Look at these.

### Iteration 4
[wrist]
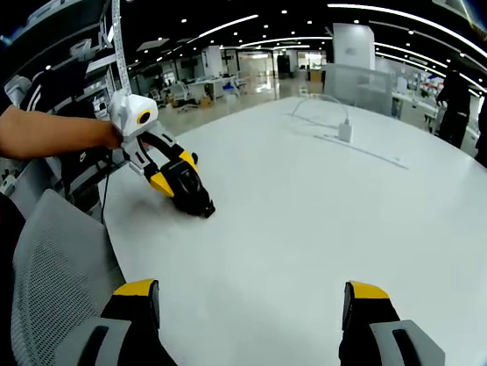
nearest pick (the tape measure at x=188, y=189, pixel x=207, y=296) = pixel x=207, y=296
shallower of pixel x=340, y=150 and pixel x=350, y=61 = pixel x=340, y=150

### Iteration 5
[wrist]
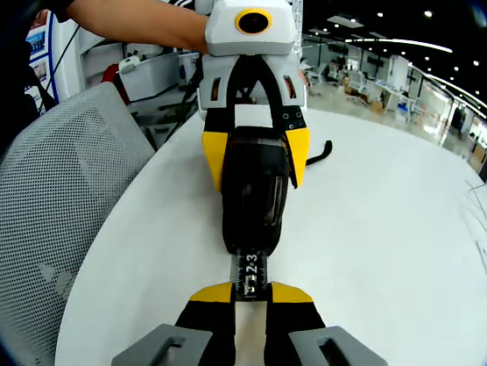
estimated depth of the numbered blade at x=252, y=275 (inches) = 4.6
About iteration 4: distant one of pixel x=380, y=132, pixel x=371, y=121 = pixel x=371, y=121
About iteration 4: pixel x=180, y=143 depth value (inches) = 23.3
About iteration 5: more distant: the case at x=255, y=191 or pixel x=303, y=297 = case at x=255, y=191
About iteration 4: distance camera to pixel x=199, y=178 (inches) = 11.5
